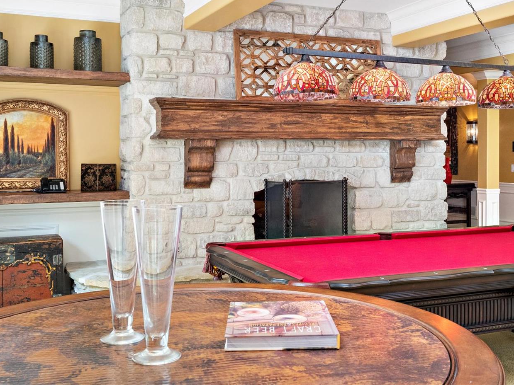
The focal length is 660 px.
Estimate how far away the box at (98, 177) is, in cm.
636.4
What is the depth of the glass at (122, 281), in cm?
117.4
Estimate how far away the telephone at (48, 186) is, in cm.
617.8
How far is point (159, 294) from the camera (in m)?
1.026
